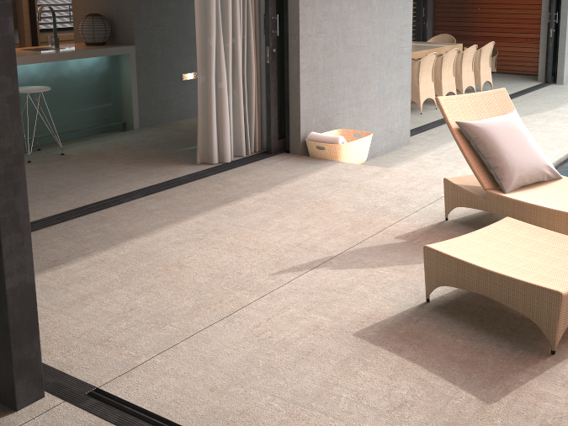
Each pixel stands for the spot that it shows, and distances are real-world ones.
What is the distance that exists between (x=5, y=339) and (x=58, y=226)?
2.26 meters

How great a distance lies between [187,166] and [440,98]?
8.22 ft

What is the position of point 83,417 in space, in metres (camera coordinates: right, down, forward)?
(-0.73, 0.74, 2.87)

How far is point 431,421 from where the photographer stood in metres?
2.80

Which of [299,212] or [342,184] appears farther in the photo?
[342,184]

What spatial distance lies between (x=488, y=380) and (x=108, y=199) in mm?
3341

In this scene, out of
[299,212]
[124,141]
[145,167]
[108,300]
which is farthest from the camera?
[124,141]

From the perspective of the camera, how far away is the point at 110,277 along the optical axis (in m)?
4.18

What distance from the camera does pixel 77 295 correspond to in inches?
156

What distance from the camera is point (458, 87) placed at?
11.5 metres

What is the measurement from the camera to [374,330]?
3.50 meters

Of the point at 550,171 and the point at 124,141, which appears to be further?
the point at 124,141

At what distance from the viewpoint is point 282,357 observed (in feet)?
10.8

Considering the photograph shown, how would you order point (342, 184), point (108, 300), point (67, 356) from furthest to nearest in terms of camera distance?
point (342, 184), point (108, 300), point (67, 356)

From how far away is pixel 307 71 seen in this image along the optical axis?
6737mm

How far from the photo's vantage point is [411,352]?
3.30 m

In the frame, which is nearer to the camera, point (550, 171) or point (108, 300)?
point (108, 300)

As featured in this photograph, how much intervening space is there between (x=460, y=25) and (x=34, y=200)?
1541 centimetres

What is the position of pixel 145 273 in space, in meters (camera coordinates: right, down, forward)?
(-0.76, 0.33, 4.23)

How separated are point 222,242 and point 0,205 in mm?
2093

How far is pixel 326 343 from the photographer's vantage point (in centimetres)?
339

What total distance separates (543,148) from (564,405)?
19.5ft

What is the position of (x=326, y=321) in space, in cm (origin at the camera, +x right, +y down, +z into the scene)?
(20, 51, 361)
